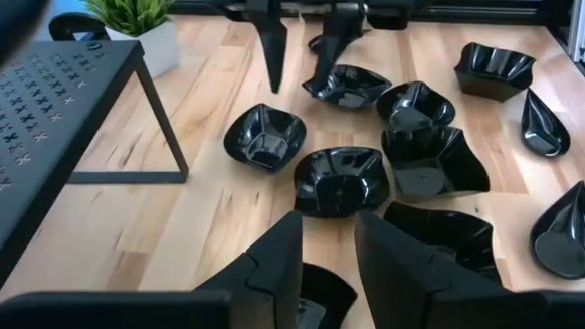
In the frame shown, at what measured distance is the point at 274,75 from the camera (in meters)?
0.320

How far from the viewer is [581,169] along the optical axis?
0.336 meters

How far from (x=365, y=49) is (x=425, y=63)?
95mm

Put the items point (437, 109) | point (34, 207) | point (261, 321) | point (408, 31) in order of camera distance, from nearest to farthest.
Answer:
point (261, 321) < point (34, 207) < point (437, 109) < point (408, 31)

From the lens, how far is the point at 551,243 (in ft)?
0.896

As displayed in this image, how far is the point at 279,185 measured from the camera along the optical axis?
341 mm

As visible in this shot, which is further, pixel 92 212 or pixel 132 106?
pixel 132 106

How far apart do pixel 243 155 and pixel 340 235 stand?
13.1 cm

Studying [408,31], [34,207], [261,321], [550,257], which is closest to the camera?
[261,321]

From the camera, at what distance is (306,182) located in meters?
0.318

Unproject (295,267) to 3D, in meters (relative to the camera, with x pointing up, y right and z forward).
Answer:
(-0.026, 0.001, 0.082)

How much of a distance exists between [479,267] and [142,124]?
0.400m

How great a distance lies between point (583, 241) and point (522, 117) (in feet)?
0.550

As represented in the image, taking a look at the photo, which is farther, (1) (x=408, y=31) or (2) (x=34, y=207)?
(1) (x=408, y=31)

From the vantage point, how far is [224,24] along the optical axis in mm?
592

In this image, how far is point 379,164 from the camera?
0.322 meters

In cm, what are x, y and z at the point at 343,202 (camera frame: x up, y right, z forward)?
(-3.6, 4.7, 30.3)

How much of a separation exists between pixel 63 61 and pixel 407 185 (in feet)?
1.005

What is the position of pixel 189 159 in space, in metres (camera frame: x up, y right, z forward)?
(0.006, -0.117, 0.372)

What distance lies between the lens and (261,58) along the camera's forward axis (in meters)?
0.509

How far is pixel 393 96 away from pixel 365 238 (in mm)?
330

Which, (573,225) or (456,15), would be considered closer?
(573,225)

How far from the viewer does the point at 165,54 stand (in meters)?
0.473
